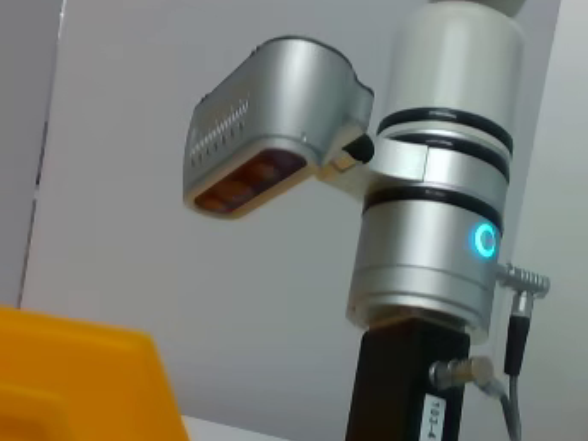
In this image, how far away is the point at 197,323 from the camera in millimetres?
876

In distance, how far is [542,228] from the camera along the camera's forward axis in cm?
225.3

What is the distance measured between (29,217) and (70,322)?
1.213ft

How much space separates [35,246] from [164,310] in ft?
0.39

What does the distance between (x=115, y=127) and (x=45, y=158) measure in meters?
0.06

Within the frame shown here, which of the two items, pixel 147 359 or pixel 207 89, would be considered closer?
pixel 147 359

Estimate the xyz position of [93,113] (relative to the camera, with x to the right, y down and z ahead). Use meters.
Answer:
(-0.165, -0.088, 0.869)

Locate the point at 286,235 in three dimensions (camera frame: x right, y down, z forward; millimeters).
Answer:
(-6, 12, 866)

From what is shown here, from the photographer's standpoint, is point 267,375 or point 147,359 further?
point 267,375

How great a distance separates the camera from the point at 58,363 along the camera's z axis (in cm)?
52.6

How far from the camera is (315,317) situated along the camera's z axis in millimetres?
870

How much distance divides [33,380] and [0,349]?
2.3 centimetres

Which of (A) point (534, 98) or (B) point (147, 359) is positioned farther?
(A) point (534, 98)

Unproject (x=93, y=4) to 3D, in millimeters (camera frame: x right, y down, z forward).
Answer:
(-163, -176, 862)

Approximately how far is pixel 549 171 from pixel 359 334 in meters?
1.47

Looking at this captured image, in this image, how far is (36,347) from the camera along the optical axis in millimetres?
528

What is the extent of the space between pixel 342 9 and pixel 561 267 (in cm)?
153.7

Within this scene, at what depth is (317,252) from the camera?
0.87 meters

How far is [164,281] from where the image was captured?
875mm

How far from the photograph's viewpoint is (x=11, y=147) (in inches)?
32.67

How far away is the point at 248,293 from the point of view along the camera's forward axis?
87.2 centimetres
